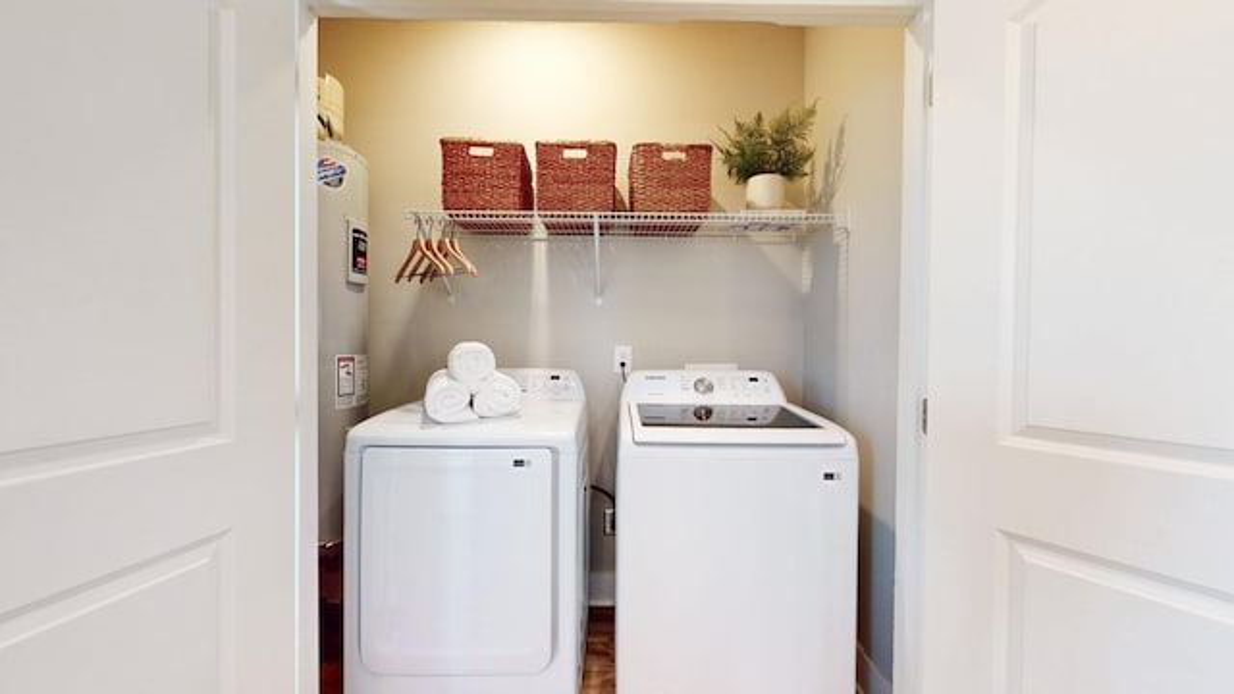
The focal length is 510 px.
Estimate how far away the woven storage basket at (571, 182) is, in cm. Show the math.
Edge pixels: (576, 141), (576, 234)
True span ≈ 34.3 cm
Span in the image = 234 − 141 = 93 px
Distance from the camera = focal length × true span / span in the image = 510 × 34.3 / 93 = 188.1 cm
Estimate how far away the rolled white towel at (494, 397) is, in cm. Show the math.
Edge pixels: (472, 395), (522, 395)
True span ≈ 15.7 cm
Span in the image = 522 − 472 = 50 px
Distance from the camera = focal length × true span / span in the image = 510 × 15.7 / 50 = 160.1 cm
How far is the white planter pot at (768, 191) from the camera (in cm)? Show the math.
Edge pixels: (744, 191), (786, 191)
True span ≈ 15.8 cm
Span in the image = 786 − 744 = 42 px
Distance from the camera = focal length × true span / span in the image = 510 × 15.8 / 42 = 191.9 cm
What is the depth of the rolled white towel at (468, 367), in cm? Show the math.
Edge pixels: (472, 341), (472, 392)
True span ≈ 16.0 cm
Span in the image = 392 − 341 = 51 px
Distance from the camera = focal length × true span / span in the image = 510 × 16.0 / 51 = 160.0 cm
